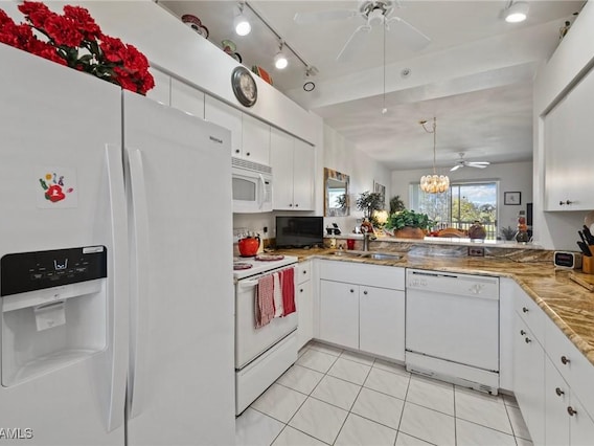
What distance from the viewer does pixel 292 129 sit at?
2.85 metres

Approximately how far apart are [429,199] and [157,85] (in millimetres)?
7682

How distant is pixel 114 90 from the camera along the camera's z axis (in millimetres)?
867

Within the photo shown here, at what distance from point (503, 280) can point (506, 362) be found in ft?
1.85

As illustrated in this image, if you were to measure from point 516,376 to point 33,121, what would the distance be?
2649 mm

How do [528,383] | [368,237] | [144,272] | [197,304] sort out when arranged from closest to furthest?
[144,272] → [197,304] → [528,383] → [368,237]

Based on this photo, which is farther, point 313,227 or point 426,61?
point 313,227

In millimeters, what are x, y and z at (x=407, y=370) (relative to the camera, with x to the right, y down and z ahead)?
(902, 1202, 2308)

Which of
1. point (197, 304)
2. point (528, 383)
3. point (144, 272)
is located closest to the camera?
point (144, 272)

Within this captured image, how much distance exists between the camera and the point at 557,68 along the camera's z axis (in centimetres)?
187

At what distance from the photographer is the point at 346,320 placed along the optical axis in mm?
2576

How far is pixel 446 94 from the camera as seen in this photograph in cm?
264

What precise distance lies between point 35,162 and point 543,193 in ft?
9.77

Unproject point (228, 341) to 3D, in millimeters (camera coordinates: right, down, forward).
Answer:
(-325, 562, 1331)

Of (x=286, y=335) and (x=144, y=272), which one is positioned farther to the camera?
(x=286, y=335)

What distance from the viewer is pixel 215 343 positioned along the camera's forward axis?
1252 millimetres

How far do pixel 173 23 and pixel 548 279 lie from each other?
2753 millimetres

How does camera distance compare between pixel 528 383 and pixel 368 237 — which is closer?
pixel 528 383

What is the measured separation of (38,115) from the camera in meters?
0.71

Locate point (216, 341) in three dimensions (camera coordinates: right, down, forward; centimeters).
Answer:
(-36, 53, 126)

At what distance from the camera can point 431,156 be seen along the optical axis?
617 cm

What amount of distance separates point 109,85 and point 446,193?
26.9 feet

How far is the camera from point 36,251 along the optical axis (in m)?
0.70
